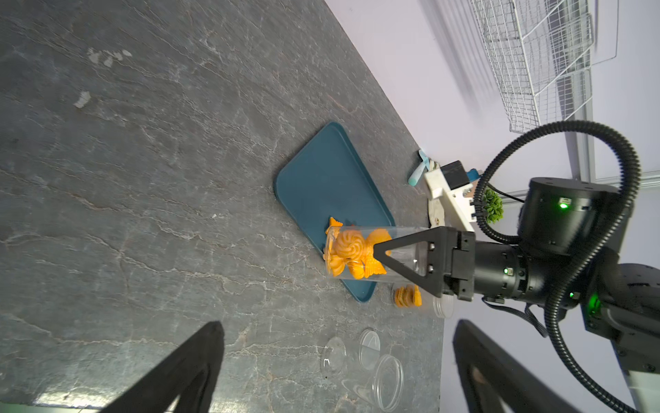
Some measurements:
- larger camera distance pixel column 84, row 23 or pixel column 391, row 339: Pixel column 391, row 339
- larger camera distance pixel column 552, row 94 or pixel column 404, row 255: Pixel column 552, row 94
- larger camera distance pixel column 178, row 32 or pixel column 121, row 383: Pixel column 178, row 32
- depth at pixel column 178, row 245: 26.4 cm
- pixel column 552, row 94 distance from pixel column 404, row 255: 61.0 cm
